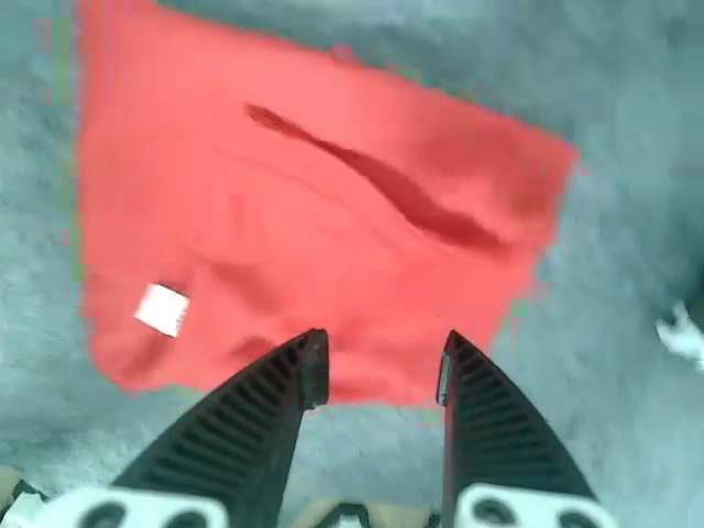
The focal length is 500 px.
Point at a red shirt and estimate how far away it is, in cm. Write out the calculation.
Pixel: (298, 210)
Opposite edges: (78, 191), (556, 220)
Size in the image = √((556 - 78)² + (220 - 191)²) = 479 px
Physical size ≈ 19.0 cm
Distance from the camera = focal length × physical size / size in the image = 500 × 19.0 / 479 = 19.8 cm
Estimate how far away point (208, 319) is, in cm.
22.2
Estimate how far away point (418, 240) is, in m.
0.206
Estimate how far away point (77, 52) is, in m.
0.184
